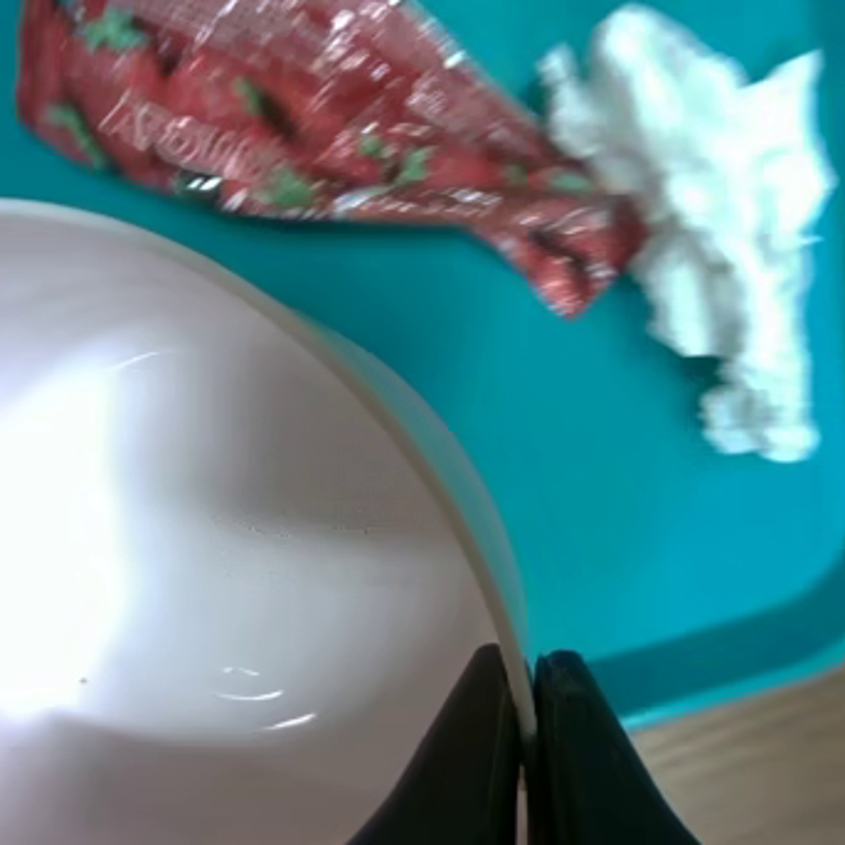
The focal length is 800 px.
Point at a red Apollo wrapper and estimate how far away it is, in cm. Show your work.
Pixel: (250, 82)
Edge pixels: (22, 6), (590, 179)
Size in the image = √((590 − 22)² + (179 − 6)²) = 594 px
True size ≈ 11.4 cm
Distance from the camera = focal length × true size ÷ size in the image = 800 × 11.4 ÷ 594 = 15.4 cm
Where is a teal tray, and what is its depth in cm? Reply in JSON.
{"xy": [720, 570], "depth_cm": 22.1}
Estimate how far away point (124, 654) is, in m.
0.135
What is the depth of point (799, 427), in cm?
18.7
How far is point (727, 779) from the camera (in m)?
0.235
